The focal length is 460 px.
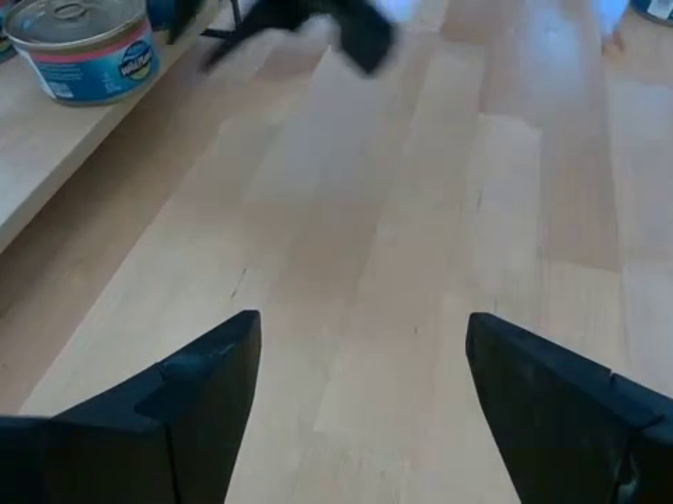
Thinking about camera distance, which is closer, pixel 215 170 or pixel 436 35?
pixel 215 170

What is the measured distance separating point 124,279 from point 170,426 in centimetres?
22.1

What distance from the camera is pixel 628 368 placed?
0.23m

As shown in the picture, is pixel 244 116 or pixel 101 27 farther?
pixel 244 116

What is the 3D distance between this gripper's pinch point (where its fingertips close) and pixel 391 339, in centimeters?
13.4

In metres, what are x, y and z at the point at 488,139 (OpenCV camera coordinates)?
(0.110, -0.082, 0.335)

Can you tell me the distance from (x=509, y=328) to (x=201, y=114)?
32.0 cm

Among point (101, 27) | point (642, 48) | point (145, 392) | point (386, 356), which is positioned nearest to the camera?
point (145, 392)

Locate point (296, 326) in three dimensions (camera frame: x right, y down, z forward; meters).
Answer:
(-0.022, 0.040, 0.243)

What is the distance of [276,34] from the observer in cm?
42.6

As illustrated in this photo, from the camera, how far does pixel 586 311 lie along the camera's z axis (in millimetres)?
249

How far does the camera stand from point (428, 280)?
0.26 metres

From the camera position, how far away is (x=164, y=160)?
0.32 metres

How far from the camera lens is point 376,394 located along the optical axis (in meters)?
0.22

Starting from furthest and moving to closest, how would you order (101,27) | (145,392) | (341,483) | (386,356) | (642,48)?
(642,48) → (101,27) → (386,356) → (341,483) → (145,392)

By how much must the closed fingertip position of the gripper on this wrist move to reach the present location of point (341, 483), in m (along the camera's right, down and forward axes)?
(-0.002, 0.081, 0.087)

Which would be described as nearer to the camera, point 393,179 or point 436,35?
point 393,179

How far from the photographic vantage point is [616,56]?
398mm

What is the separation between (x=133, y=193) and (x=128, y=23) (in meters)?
0.11

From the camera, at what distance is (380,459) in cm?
20.3

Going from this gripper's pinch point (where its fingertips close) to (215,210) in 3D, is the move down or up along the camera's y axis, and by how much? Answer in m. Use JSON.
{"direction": "up", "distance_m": 0.047}

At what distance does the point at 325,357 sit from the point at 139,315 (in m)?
0.11

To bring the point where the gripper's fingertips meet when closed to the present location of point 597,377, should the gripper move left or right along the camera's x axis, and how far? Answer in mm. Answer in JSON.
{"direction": "right", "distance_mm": 38}

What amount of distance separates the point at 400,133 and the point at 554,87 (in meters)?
0.14

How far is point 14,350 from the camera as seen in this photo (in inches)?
9.14

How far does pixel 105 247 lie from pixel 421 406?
207mm

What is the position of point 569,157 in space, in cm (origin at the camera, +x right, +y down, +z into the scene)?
(16.2, -6.6, 32.3)
